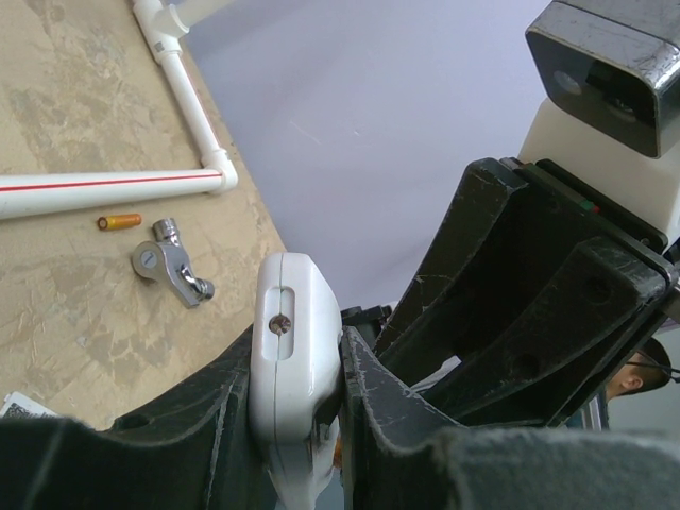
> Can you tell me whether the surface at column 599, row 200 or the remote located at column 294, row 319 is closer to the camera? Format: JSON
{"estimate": "remote located at column 294, row 319"}
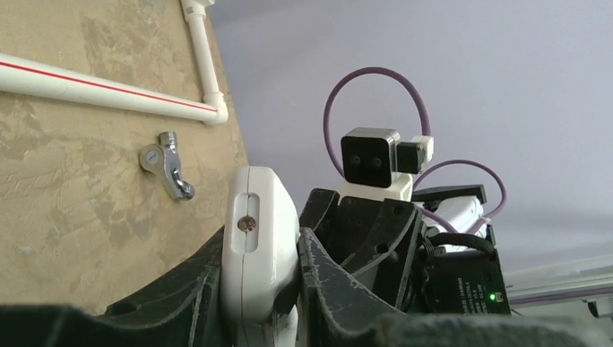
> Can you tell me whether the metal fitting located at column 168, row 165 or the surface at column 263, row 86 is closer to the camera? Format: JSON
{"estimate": "metal fitting located at column 168, row 165"}
